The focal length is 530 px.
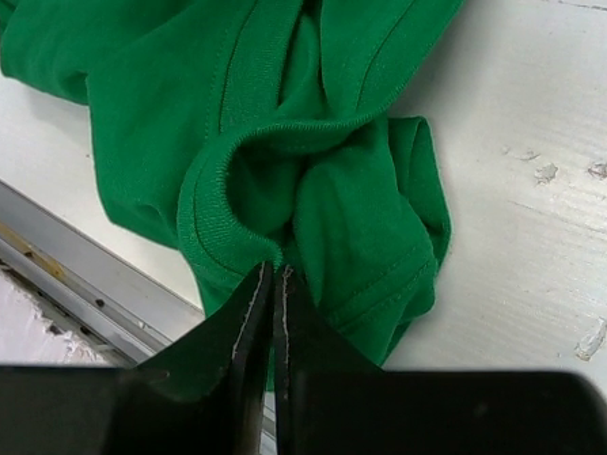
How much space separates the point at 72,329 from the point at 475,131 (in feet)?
0.68

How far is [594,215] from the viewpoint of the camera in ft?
0.53

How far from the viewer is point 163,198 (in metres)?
0.16

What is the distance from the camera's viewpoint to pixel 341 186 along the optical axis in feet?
0.54

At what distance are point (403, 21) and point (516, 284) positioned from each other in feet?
0.30

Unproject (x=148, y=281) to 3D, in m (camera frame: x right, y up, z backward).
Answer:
(-0.071, -0.025, -0.243)

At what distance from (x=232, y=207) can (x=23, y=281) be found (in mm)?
191

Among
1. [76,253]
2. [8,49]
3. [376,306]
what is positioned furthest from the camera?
[76,253]

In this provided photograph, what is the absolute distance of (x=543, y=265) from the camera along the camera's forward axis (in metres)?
0.17

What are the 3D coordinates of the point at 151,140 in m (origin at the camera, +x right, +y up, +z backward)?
(-0.048, 0.028, -0.167)

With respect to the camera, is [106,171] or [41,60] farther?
[41,60]

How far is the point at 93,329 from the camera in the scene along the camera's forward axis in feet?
0.84

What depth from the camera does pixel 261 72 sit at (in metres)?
0.17

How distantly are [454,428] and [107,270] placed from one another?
0.809 ft

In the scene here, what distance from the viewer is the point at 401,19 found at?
0.16 metres

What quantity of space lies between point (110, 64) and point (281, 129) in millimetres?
65

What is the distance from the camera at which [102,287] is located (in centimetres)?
25.6

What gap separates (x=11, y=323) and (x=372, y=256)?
216mm

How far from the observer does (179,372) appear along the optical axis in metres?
0.07

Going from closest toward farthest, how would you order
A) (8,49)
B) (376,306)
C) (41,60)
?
(376,306) → (41,60) → (8,49)

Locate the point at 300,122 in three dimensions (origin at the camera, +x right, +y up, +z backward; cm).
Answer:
(-0.1, 3.0, -15.4)

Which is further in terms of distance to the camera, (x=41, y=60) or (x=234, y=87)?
(x=41, y=60)
